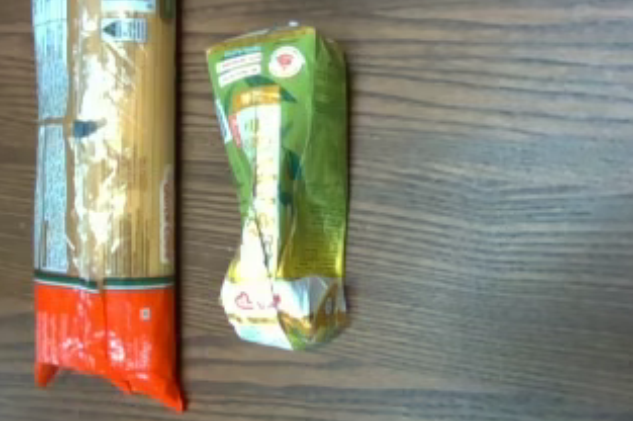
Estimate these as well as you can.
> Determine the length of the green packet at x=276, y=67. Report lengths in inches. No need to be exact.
5
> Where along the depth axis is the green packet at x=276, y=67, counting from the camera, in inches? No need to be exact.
11
